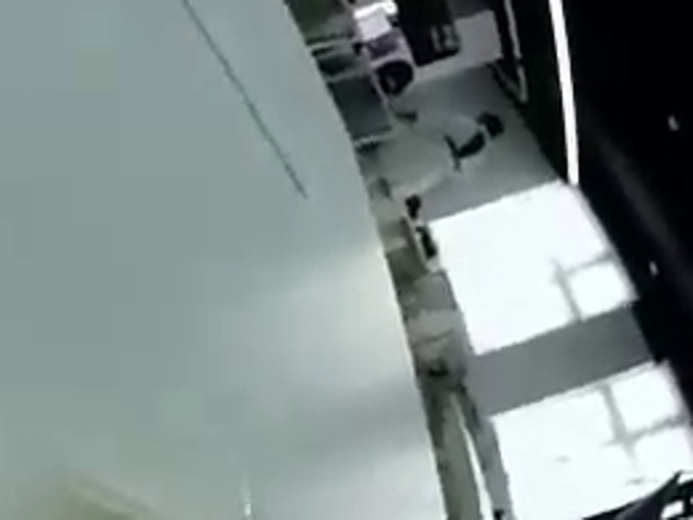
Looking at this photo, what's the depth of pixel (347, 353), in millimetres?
Roughly 376 mm.
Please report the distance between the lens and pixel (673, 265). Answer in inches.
Somewhere near 155.1 in.
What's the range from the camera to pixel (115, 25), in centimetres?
Looks like 18.1 cm.
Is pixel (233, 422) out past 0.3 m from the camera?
No.
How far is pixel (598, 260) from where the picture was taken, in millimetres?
Roughly 5250 mm.
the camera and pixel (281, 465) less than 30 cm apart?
Yes.
